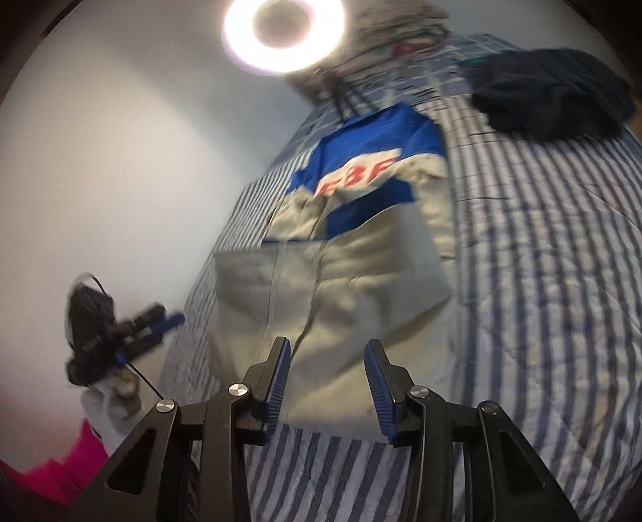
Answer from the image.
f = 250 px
**Can you tell me which is farther away, the point at (503,306) or the point at (397,135)?**
point at (397,135)

**Between the point at (198,209) and the point at (395,174), what's closest to the camera?**
point at (395,174)

**In three-dimensional space, how far apart are the point at (198,209) and the point at (397,135) in cm? Number only.**
54.5

